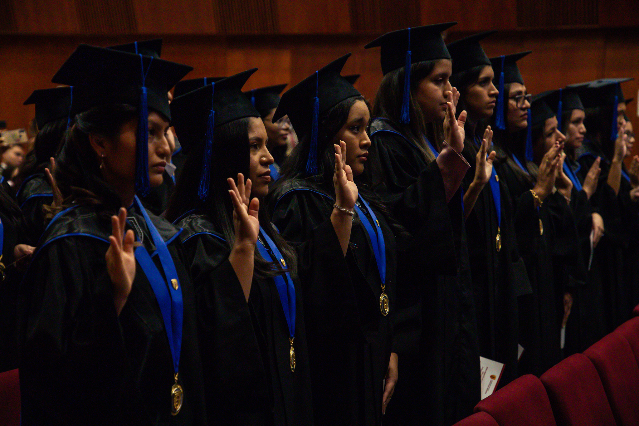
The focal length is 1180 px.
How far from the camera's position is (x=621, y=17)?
551 inches

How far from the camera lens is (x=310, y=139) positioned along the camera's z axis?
196 inches

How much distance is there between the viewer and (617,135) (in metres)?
10.3

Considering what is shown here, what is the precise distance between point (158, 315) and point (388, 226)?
2.06 metres

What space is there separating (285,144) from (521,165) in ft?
6.57

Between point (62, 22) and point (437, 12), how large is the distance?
14.5 ft

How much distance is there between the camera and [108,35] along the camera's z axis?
12.7 meters

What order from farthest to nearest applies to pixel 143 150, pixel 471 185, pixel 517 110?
pixel 517 110 → pixel 471 185 → pixel 143 150

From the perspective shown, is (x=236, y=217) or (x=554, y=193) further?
(x=554, y=193)

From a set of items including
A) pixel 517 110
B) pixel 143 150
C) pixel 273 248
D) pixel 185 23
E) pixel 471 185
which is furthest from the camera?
pixel 185 23

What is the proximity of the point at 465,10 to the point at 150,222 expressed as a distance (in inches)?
429

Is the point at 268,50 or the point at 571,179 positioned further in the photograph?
the point at 268,50

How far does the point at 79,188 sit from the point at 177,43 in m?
10.1

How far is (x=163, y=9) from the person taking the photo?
12961 mm

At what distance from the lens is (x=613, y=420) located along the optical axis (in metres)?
4.61

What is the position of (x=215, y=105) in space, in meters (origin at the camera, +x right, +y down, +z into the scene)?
(-0.37, -0.38, 4.21)

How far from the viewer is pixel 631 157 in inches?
597

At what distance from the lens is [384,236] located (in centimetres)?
502

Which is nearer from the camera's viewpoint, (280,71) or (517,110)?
(517,110)

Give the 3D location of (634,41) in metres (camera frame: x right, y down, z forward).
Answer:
(3.83, -2.09, 14.35)

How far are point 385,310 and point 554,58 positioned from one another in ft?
33.7

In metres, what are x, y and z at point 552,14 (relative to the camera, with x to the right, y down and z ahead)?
(2.79, -2.38, 14.12)

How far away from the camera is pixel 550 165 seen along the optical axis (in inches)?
284
